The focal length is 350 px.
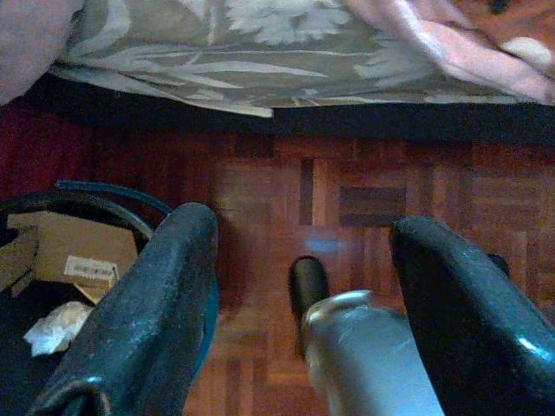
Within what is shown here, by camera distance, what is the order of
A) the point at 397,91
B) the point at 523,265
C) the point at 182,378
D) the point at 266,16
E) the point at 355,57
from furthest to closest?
the point at 523,265, the point at 397,91, the point at 355,57, the point at 266,16, the point at 182,378

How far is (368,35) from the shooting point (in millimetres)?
290

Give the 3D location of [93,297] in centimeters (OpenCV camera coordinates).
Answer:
(-24.3, 12.1, 45.9)

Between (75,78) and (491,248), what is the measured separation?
2.415 ft

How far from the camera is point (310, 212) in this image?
0.686 m

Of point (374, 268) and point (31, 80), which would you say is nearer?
point (31, 80)

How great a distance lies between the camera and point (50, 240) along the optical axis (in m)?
0.436

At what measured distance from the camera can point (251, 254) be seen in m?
0.691

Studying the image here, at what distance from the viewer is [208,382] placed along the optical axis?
69.3 centimetres

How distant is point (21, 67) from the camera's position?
0.994ft

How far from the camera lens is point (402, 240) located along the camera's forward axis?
9.5cm

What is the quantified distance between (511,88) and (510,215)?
0.466 m

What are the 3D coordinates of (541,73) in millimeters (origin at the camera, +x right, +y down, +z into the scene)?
(214, -108, 278)

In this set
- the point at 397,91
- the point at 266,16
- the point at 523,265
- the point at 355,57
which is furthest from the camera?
the point at 523,265

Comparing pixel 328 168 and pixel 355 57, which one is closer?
pixel 355 57

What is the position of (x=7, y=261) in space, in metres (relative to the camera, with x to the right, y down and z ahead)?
(-0.301, 0.061, 0.387)

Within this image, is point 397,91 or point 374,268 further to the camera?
point 374,268

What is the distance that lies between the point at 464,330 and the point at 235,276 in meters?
0.648

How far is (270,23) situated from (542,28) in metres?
0.210

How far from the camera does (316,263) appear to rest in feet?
2.209

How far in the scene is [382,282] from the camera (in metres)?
0.669

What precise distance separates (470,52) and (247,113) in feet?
0.955

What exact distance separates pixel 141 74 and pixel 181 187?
34.4 cm
